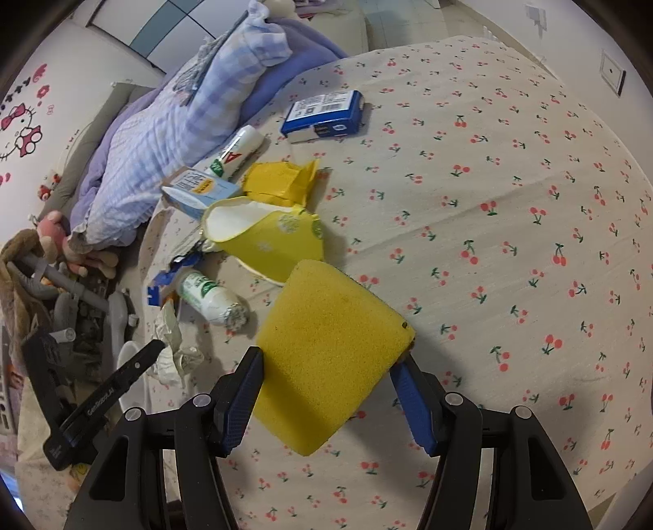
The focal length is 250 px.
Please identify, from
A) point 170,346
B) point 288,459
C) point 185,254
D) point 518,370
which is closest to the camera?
point 518,370

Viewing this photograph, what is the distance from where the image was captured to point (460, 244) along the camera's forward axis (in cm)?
16.8

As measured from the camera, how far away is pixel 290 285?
0.374ft

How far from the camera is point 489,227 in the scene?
0.160 meters

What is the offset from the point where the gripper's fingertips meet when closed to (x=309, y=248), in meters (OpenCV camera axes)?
(-0.015, -0.065, 0.059)

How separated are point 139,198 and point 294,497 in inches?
31.48

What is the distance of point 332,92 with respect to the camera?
0.276 metres

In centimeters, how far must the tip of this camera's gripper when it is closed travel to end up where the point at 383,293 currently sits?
7.6

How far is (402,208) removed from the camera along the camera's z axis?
0.196 meters

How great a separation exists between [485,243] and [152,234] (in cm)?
53.3

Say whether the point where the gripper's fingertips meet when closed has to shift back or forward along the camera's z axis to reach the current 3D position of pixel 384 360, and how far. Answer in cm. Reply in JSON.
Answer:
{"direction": "back", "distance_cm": 3.4}

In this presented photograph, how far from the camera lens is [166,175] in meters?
0.475

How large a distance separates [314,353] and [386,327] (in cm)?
3.3

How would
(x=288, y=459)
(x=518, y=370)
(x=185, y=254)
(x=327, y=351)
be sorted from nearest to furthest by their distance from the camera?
(x=327, y=351) → (x=518, y=370) → (x=288, y=459) → (x=185, y=254)

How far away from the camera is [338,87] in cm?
27.2

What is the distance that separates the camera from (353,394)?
0.099 meters

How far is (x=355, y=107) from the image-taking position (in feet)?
0.736

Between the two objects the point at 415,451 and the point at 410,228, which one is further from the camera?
the point at 410,228

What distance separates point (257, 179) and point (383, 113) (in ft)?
0.538

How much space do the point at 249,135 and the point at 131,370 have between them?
309 mm

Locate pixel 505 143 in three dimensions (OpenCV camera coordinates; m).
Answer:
(0.165, -0.133, 0.163)

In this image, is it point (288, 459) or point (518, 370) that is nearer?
point (518, 370)

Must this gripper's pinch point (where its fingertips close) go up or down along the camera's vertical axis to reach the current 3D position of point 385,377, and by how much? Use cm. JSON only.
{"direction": "down", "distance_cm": 2.9}

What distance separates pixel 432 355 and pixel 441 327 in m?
0.021

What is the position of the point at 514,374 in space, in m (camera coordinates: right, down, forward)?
(0.126, 0.060, 0.129)

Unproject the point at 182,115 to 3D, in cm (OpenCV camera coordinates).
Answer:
(-27.1, -31.7, 32.7)
